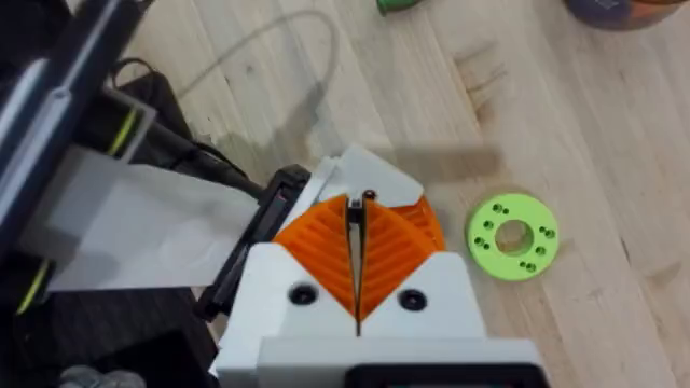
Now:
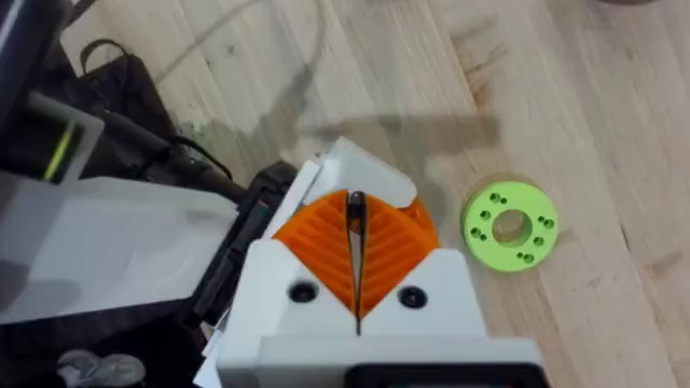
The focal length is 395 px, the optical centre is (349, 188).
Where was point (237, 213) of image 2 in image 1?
[257, 207]
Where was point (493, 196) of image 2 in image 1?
[495, 207]
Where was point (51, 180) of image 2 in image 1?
[114, 155]
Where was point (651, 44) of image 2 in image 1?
[642, 66]
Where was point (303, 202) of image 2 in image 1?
[317, 199]
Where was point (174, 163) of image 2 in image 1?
[200, 161]
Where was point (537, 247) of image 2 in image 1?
[539, 256]
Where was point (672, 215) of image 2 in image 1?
[668, 227]
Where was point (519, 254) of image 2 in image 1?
[521, 263]
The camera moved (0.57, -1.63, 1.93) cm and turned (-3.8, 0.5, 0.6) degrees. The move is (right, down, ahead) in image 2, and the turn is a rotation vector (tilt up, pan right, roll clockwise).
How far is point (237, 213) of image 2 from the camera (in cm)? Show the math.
Same point in image 1: (257, 207)
Lens distortion: small
Corrected for the turn = (257, 207) rotated by (3.8, -0.5, -0.6) degrees = (254, 182)
Disparity in y = 182 - 213 = -31 px
Pixels from centre = 182 - 188 = -6 px
Depth = (focal length × move down - pixels from centre × move ahead) / disparity = (395 × (-1.63) - (-6) × 1.93) / (-31) = (-643.85 - (-11.58)) / (-31) = -632.27 / (-31) = 20.4 cm
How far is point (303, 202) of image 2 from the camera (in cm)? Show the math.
Same point in image 1: (317, 199)
Lens distortion: small
Corrected for the turn = (317, 199) rotated by (3.8, -0.5, -0.6) degrees = (313, 173)
Disparity in y = 173 - 202 = -29 px
Pixels from centre = 173 - 188 = -15 px
Depth = (focal length × move down - pixels from centre × move ahead) / disparity = (395 × (-1.63) - (-15) × 1.93) / (-29) = (-643.85 - (-28.95)) / (-29) = -614.9 / (-29) = 21.2 cm
